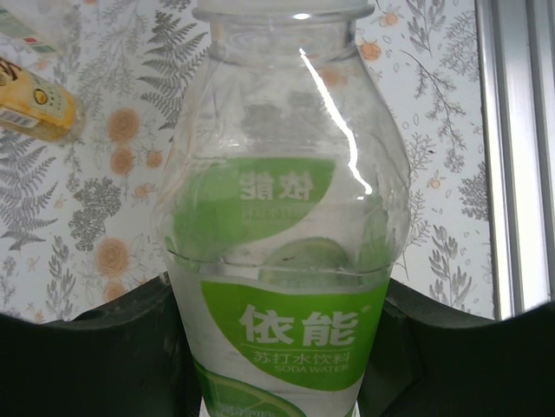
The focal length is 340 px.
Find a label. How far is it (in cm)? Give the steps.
Position in the image: (37, 106)
Edges: (17, 131), (42, 78)
Size in the image = √((42 - 17)² + (131 - 78)²) = 59 px
Physical size ≈ 5.8 cm
Depth = focal length · physical size / size in the image = 340 · 5.8 / 59 = 33.4 cm
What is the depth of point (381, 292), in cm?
7.6
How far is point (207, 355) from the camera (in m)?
0.086
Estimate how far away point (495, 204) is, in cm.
30.6
